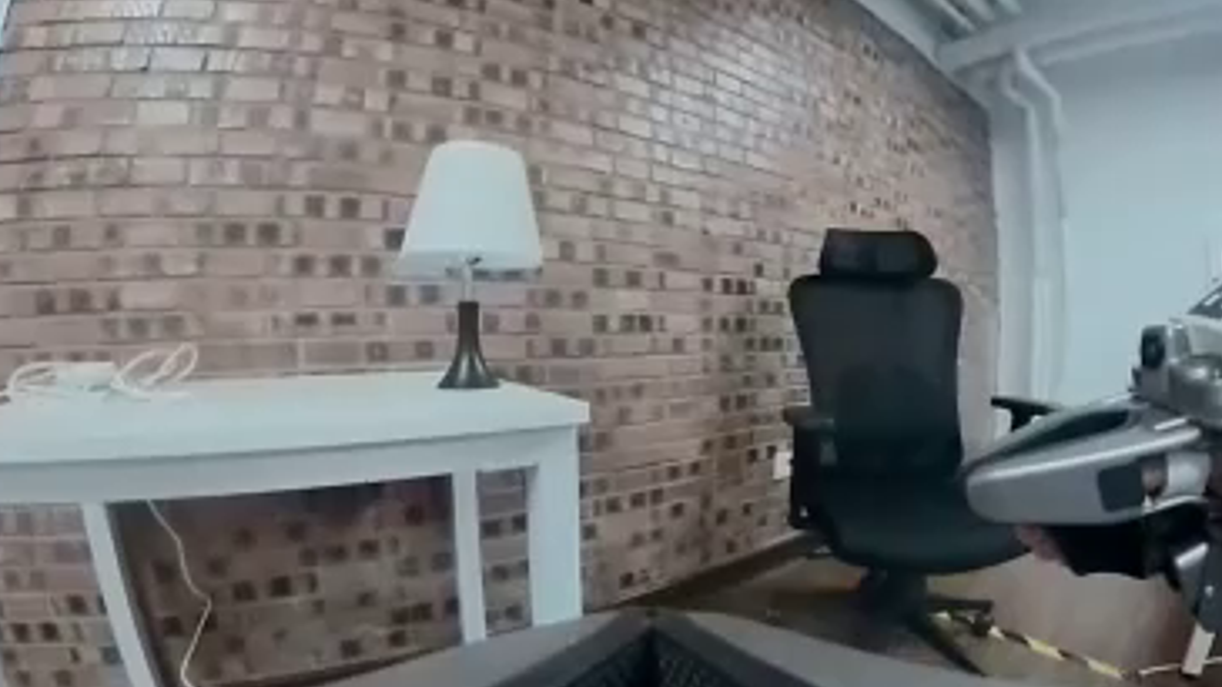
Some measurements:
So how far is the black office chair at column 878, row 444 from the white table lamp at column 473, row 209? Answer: approx. 1195 mm
